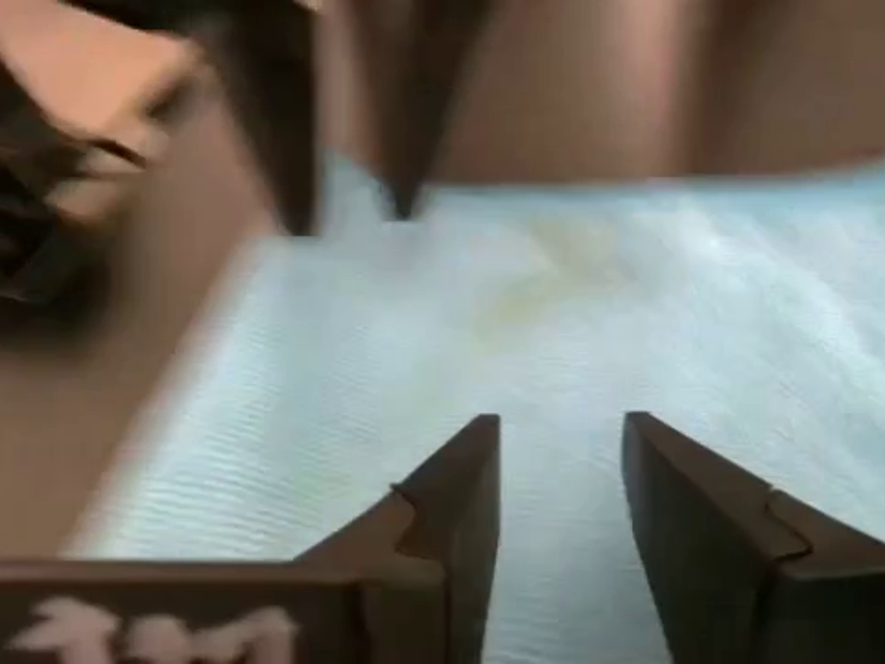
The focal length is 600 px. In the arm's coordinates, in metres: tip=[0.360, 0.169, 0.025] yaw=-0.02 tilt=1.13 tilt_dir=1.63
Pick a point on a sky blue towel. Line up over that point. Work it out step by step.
Sky blue towel: at (767, 310)
Spot straight below the gripper: (574, 522)
Gap right in the image ~ 0.059 m
Gap up in the image ~ 0.058 m
Image right, in the arm's axes = (cos(yaw), sin(yaw)) = (cos(-0.02), sin(-0.02)) = (1.000, -0.020)
Image up, in the arm's axes = (-sin(yaw), cos(yaw)) = (0.020, 1.000)
Move = gap right * image right + gap up * image up = 0.059 * (1.000, -0.020) + 0.058 * (0.020, 1.000) = (0.060, 0.057) m
Target = tip + move = (0.360, 0.169) + (0.060, 0.057) = (0.420, 0.226) m
Length of the move = sqrt(0.060**2 + 0.057**2) = 0.083 m
Lined up to begin with (within 0.02 m)? 0.083 >= 0.02, so no
